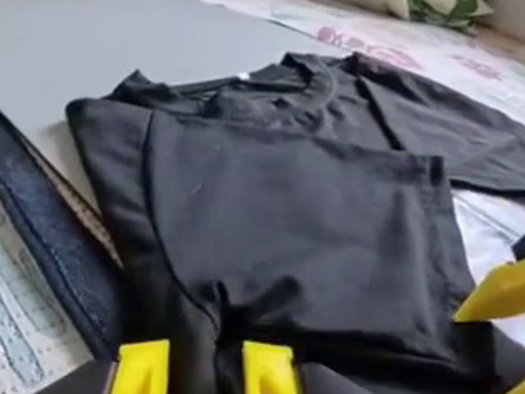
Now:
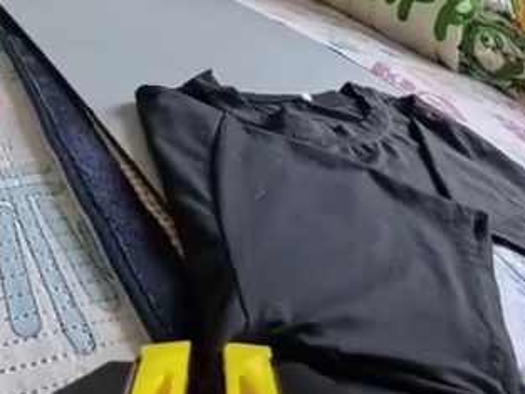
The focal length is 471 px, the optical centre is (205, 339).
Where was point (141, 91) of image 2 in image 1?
[71, 106]
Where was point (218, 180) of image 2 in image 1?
[151, 182]
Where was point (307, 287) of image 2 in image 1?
[248, 275]
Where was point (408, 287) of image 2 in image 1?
[361, 252]
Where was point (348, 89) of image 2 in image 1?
[288, 60]
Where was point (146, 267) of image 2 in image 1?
[86, 286]
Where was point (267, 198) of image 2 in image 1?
[203, 190]
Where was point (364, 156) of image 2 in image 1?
[308, 125]
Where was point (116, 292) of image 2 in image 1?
[60, 317]
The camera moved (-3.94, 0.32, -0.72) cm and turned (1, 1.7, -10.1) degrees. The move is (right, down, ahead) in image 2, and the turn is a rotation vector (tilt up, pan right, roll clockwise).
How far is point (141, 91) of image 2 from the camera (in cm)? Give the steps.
Same point in image 1: (71, 106)
Lens distortion: too large to triangulate
Depth ≈ 41.9 cm
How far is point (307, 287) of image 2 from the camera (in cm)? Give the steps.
Same point in image 1: (248, 275)
Lens distortion: small
Without the rotation = (248, 275) rotated by (-1, -1.7, 10.1) degrees = (244, 291)
Disparity in x = 244 - 307 = -63 px
Pixels from centre = 244 - 205 = 39 px
Depth = (focal length · move right - pixels from centre · move ahead) / disparity = (471 · (-3.94) - 39 · (-0.72)) / (-63) = (-1855.74 - (-28.08)) / (-63) = -1827.66 / (-63) = 29.0 cm
